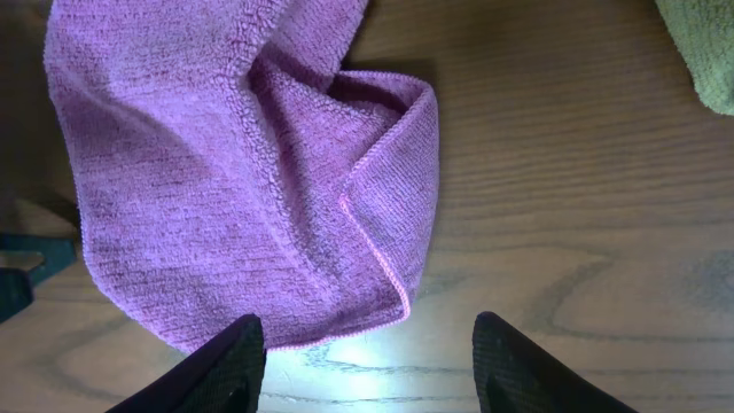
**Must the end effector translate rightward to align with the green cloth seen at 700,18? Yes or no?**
yes

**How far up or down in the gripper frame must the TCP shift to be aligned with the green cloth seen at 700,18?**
Go 78 millimeters up.

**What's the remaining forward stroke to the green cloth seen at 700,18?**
The green cloth seen at 700,18 is 122 millimeters ahead.

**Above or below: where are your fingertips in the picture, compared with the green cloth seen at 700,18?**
The fingertips appear below the green cloth seen at 700,18 in the picture.

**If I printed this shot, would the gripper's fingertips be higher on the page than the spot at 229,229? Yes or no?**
No.

